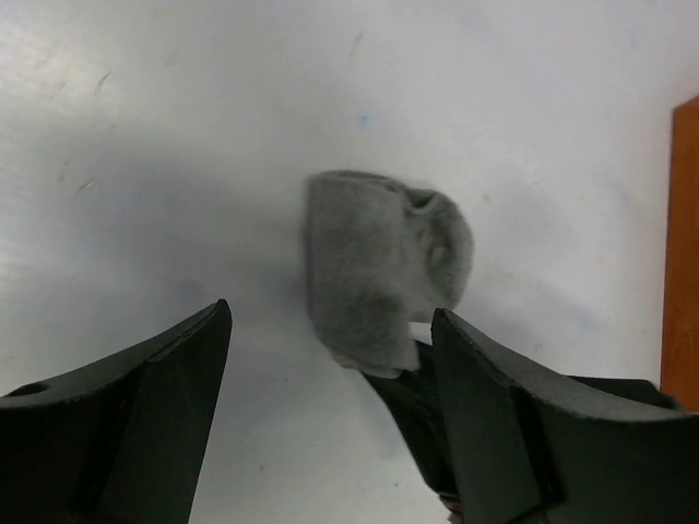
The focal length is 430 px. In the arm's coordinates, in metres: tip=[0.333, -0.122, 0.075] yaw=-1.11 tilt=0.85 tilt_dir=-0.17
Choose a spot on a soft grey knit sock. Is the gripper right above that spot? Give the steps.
Soft grey knit sock: pixel (389, 245)
Where the gripper would land: (257, 274)
Error right in the image ≈ 0.046 m
Error up in the image ≈ 0.016 m
Image right, in the arm's axes = (cos(yaw), sin(yaw)) = (cos(-1.11), sin(-1.11)) = (0.445, -0.896)
Image up, in the arm's axes = (-sin(yaw), cos(yaw)) = (0.896, 0.445)
Move = error right * image right + error up * image up = 0.046 * (0.445, -0.896) + 0.016 * (0.896, 0.445) = (0.035, -0.034) m
Goal = tip + move = (0.333, -0.122) + (0.035, -0.034) = (0.368, -0.156) m
Distance to move = sqrt(0.035^2 + (-0.034)^2) = 0.049 m
Lined up (within 0.02 m)? 0.049 >= 0.02, so no
